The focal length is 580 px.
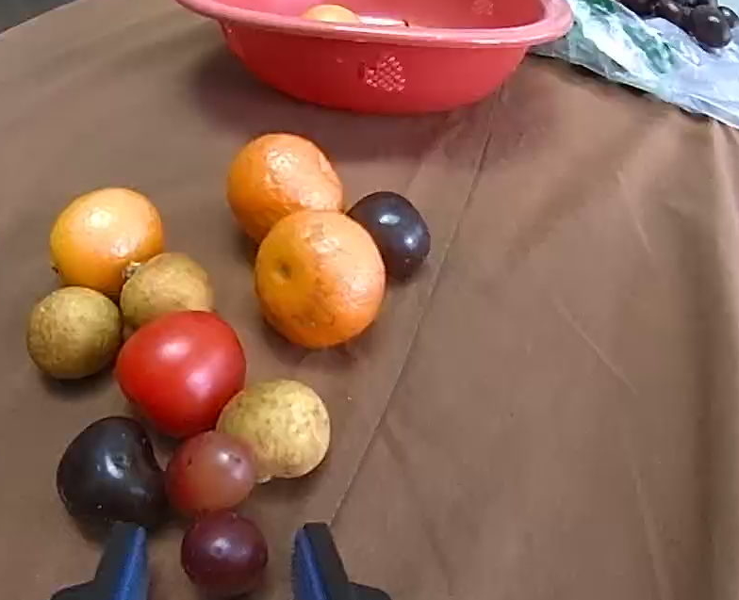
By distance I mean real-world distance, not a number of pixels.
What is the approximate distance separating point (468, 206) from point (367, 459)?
0.374 feet

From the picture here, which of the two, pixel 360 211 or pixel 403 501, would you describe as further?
pixel 360 211

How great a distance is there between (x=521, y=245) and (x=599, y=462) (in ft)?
0.282

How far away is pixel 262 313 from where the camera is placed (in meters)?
0.162

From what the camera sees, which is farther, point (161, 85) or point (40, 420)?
point (161, 85)

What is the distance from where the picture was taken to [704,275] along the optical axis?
0.206 meters

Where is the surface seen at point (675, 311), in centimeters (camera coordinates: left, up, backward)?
(-11.5, 0.0, -19.3)

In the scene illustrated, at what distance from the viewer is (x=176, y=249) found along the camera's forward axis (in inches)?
7.59

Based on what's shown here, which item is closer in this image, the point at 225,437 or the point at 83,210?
the point at 225,437

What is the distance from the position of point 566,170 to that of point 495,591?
0.185 meters

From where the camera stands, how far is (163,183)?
21.9 centimetres

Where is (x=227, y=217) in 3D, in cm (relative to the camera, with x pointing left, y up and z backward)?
(5.1, 3.1, -20.5)

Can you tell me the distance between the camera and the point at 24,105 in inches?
10.79

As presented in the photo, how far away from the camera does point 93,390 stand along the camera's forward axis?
0.151 meters

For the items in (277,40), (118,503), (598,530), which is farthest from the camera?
(277,40)

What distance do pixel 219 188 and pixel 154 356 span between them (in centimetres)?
10.3

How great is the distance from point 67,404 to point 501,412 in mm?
125

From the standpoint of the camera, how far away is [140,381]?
13.0 cm

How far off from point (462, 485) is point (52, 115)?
268 mm

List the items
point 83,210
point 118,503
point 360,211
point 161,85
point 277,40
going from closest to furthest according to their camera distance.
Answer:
point 118,503
point 83,210
point 360,211
point 277,40
point 161,85

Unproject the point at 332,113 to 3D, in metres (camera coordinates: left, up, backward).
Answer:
(0.014, 0.087, -0.261)

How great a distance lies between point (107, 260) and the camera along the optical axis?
0.156 metres

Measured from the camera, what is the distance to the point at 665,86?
288 millimetres
